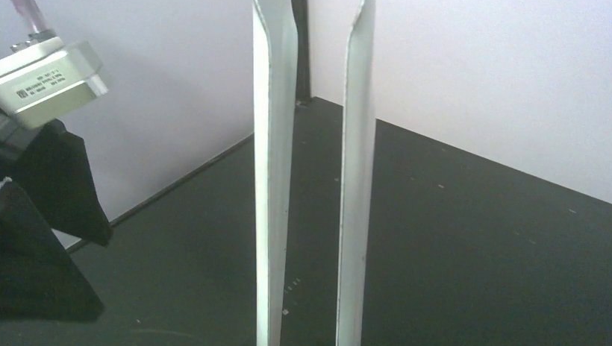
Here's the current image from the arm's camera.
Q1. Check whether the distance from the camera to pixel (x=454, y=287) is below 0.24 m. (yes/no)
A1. no

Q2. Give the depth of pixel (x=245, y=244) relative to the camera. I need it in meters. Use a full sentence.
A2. From where the picture was taken, pixel (x=245, y=244) is about 0.423 m away.

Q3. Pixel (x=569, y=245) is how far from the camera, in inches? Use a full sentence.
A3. Pixel (x=569, y=245) is at a depth of 15.8 in.

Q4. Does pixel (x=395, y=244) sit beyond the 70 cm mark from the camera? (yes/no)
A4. no

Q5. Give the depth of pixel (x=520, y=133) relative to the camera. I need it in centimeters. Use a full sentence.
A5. From the lens, pixel (x=520, y=133) is about 50.5 cm away.

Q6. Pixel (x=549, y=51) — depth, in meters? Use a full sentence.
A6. Pixel (x=549, y=51) sits 0.428 m from the camera.

